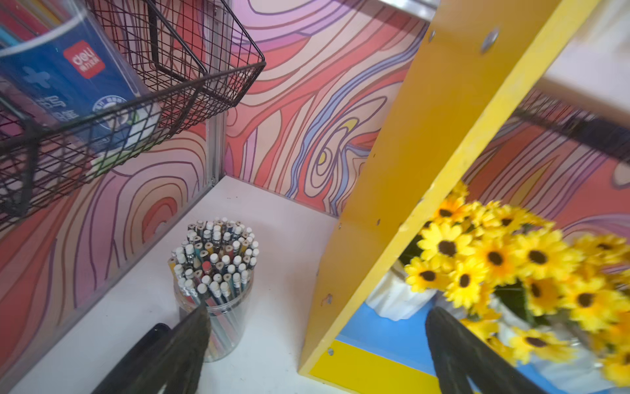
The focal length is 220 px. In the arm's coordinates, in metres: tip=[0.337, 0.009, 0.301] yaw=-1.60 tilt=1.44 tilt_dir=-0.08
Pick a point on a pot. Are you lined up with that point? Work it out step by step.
Pot: at (395, 300)
Spot straight below the gripper: below the picture
Offset right in the picture ≈ 0.128 m
Offset up in the picture ≈ 0.090 m
Picture right, in the arm's axes = (cos(yaw), sin(yaw)) = (cos(-1.60), sin(-1.60)) = (-0.029, -1.000)
Picture up, in the arm's axes = (-sin(yaw), cos(yaw)) = (1.000, -0.029)
Move = offset right * picture right + offset up * picture up = 0.128 * (-0.029, -1.000) + 0.090 * (1.000, -0.029) = (0.086, -0.131) m
Goal = tip + move = (0.337, 0.009) + (0.086, -0.131) = (0.423, -0.122) m
Length of the move = sqrt(0.086^2 + (-0.131)^2) = 0.157 m
Lined up (within 0.02 m)? 0.157 >= 0.02, so no
